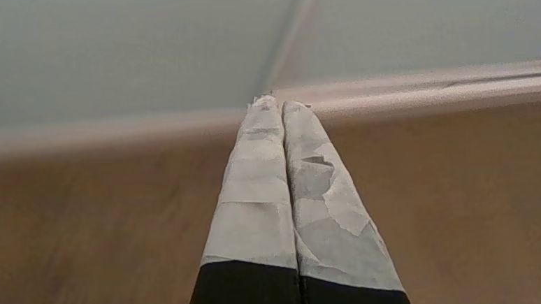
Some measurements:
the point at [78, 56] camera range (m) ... 0.516
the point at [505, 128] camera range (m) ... 1.067
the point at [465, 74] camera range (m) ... 0.821
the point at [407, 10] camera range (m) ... 0.593
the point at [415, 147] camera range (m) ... 1.003
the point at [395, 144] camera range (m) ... 0.989
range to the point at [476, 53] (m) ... 0.754
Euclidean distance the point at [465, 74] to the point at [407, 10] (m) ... 0.287
